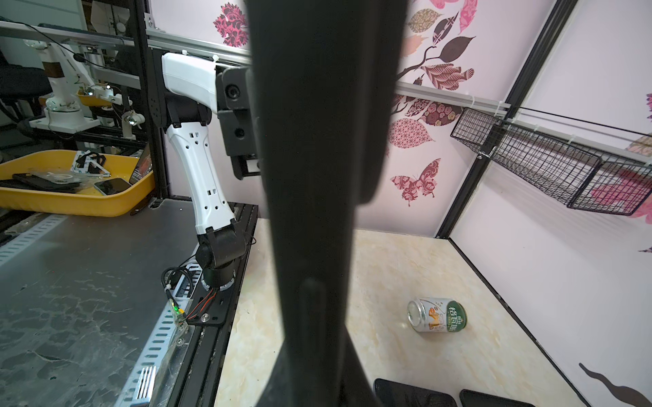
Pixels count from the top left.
which is deeper the drink can or the phone at (116, 185)
a) the drink can
b) the phone
b
How long is the drink can in actual size?
a) 1.7 inches
b) 4.9 inches
c) 2.9 inches
b
